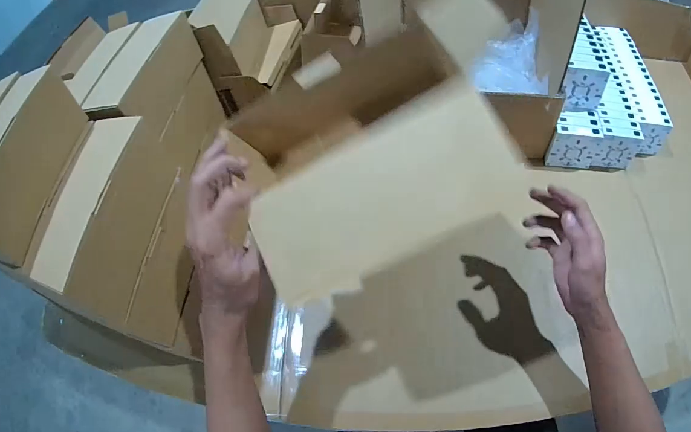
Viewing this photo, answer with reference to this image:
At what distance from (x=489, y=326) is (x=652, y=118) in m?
0.471

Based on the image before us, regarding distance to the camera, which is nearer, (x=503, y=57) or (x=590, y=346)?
(x=590, y=346)

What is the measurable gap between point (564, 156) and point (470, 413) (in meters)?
0.436

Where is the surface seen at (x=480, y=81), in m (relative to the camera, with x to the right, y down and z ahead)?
(0.239, -0.238, 0.598)

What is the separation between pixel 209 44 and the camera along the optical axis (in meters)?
0.549

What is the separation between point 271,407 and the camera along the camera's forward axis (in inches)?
18.15

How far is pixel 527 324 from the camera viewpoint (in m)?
0.459

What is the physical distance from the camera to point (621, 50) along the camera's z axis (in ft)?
1.845

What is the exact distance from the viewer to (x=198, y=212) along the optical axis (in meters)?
0.298

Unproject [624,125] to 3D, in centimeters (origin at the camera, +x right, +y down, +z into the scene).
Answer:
(46.7, -13.8, 48.2)

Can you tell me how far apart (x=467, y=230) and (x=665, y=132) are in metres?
0.430

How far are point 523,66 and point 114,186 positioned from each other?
67.2cm

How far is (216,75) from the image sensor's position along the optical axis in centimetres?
60.6

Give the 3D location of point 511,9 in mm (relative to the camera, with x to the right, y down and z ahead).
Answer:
(326, -409, 602)

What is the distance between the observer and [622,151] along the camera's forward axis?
1.652 ft

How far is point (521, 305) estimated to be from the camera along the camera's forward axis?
47.3 cm

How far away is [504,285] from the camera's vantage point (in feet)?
1.619

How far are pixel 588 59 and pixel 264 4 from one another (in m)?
0.665

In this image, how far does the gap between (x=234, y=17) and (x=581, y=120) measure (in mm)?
638
